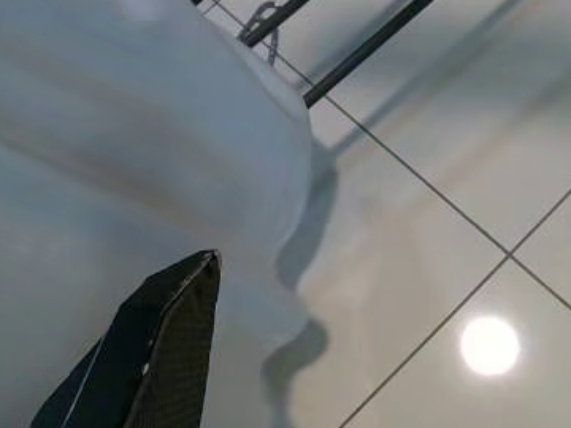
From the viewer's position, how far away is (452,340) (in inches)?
25.06

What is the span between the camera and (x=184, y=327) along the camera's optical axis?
92mm

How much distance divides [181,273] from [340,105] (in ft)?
2.18

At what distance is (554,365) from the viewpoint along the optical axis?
60.1cm

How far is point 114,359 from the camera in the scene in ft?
0.27

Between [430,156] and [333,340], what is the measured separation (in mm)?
225

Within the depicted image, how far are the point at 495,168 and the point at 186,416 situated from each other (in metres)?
0.63

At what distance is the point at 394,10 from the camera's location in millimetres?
774

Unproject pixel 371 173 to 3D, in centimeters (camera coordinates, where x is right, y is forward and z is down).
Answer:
(9.7, 71.0, -4.4)

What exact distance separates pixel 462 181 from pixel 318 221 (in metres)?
0.16

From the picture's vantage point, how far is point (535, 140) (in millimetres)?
671

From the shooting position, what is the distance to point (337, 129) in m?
0.74

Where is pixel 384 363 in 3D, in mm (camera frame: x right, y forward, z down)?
(101, 649, 152)

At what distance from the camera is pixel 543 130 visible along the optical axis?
67.1 cm

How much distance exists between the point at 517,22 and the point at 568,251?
10.90 inches

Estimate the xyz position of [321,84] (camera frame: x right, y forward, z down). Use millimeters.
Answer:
(36, 637, -128)

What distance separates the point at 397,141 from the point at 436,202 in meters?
0.09

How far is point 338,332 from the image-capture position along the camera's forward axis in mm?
672
